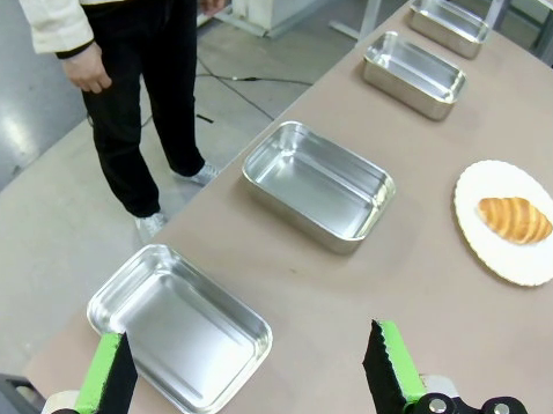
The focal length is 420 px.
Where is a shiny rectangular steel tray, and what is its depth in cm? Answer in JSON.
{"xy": [330, 192], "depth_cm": 57.1}
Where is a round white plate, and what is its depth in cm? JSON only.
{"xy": [523, 264], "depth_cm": 50.3}
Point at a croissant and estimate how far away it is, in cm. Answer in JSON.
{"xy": [515, 220], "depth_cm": 51.4}
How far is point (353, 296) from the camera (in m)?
0.504
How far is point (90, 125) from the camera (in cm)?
189.7
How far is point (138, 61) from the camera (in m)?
0.976
